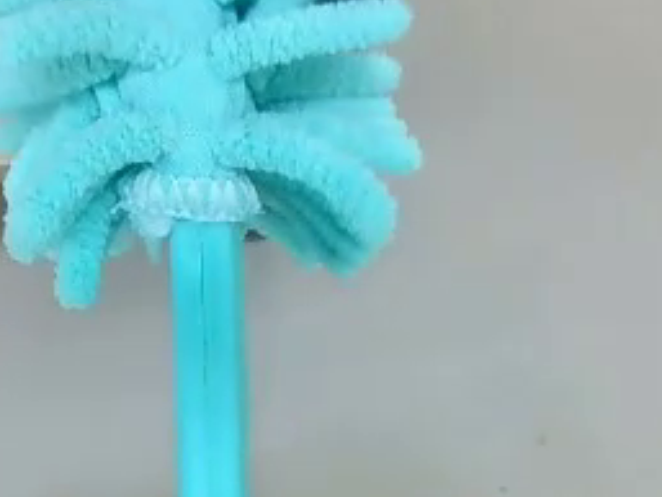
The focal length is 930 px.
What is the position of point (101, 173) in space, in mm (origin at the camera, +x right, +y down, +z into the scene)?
(-29, -10, 116)

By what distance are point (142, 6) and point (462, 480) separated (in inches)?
11.46

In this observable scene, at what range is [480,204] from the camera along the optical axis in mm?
383

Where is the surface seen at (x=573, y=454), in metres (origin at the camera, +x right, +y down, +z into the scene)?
(0.104, 0.083, 0.376)

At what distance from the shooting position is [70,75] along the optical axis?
11.8cm

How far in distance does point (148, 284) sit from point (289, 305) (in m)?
0.06

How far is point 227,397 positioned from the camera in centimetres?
11.8

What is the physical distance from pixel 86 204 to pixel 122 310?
241 millimetres

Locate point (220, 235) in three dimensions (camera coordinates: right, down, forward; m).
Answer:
(-0.014, -0.002, 0.119)

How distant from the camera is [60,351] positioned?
349 millimetres

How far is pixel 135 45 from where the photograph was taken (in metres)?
0.11

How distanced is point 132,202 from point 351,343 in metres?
0.25

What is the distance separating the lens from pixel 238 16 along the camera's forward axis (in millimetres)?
120

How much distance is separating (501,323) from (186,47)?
282mm

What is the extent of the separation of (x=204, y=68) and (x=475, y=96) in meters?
0.29

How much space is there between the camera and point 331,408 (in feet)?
1.19

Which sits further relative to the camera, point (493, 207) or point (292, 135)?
point (493, 207)

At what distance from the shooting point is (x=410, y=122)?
15.08 inches

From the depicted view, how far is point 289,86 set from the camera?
0.407ft
